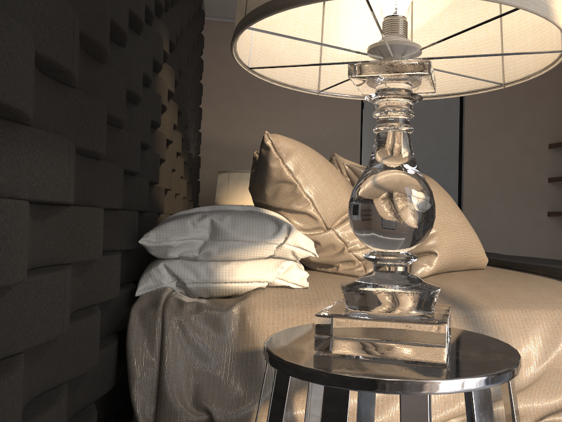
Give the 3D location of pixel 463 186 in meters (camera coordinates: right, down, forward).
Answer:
(1.71, -0.23, 4.76)

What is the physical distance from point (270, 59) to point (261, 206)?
95cm

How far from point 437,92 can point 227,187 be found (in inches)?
103

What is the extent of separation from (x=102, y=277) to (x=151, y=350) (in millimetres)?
198

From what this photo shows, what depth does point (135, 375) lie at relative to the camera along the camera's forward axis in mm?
1160

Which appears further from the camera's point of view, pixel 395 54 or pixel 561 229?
pixel 561 229

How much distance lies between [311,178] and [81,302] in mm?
779

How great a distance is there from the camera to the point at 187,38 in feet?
9.73

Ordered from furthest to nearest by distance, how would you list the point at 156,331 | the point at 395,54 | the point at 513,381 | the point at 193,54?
the point at 193,54
the point at 156,331
the point at 395,54
the point at 513,381

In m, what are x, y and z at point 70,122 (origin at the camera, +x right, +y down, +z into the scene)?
(-0.35, -0.15, 0.92)

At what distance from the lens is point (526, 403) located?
129 cm

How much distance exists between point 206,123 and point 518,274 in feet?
10.9

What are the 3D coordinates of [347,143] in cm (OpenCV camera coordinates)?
(60, -61, 469)

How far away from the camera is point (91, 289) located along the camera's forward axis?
1.10m

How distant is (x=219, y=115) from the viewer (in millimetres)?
4597

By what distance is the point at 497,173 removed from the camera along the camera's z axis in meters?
4.79

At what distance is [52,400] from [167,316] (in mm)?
407

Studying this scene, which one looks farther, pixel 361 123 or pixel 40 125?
pixel 361 123

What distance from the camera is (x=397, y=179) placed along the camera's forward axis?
2.27 ft

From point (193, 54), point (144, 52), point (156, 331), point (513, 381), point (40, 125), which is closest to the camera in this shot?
point (513, 381)

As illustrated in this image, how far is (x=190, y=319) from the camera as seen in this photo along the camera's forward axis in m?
1.25

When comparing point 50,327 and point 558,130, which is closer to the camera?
point 50,327

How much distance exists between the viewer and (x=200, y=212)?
1450 mm
